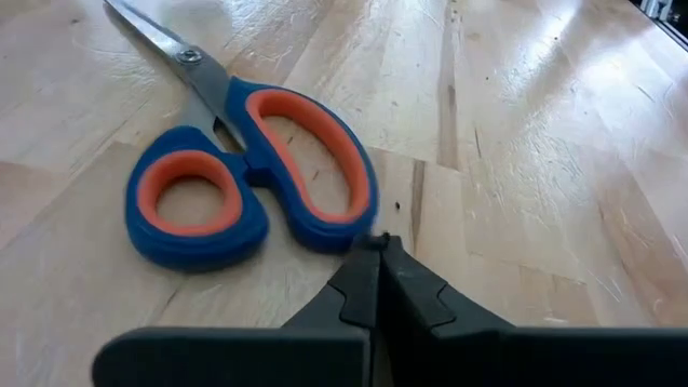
Q1. What's the depth of the surface at (392, 248) in this frame, in mm? Return JSON.
A1. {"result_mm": 99}

Q2. Guess how far the surface at (238, 278) is from the lens. I need it in mm. Return JSON.
A2. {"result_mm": 129}

Q3. Along the viewing direction, how far away is the surface at (463, 318), in mm? Return JSON.
A3. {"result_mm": 60}

Q4. Along the viewing direction, how far away is the surface at (331, 356), in mm? Return JSON.
A4. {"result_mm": 35}

Q5. Can you tell how far the surface at (318, 182) is from the camera, in mm? Return JSON.
A5. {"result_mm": 168}

Q6. I'd like the distance from the camera to the surface at (244, 122). I need it in mm. Return JSON.
A6. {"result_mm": 166}

Q7. From where this photo was taken, how far away is the surface at (189, 296), in mm? Return JSON.
A7. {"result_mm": 120}

